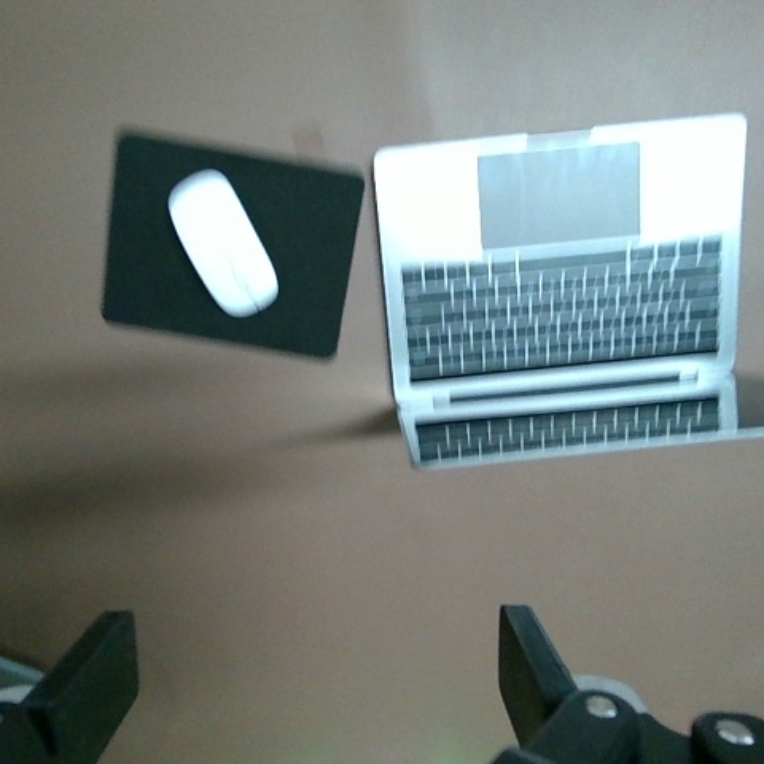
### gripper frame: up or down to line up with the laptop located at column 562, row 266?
up

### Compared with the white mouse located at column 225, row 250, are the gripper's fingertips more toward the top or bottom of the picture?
bottom

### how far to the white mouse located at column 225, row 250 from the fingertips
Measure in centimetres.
38.9 centimetres

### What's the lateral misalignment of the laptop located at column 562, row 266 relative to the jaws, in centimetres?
right: 18.0 centimetres

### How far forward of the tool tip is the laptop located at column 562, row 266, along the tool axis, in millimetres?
368 millimetres

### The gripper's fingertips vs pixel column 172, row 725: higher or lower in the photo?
higher

